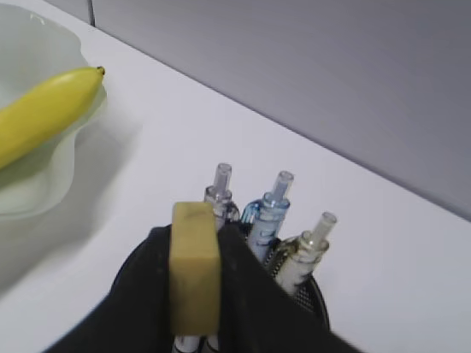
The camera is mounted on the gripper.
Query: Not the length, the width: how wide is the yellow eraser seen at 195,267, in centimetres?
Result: around 1.2 centimetres
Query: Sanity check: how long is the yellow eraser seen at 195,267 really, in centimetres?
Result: around 3.8 centimetres
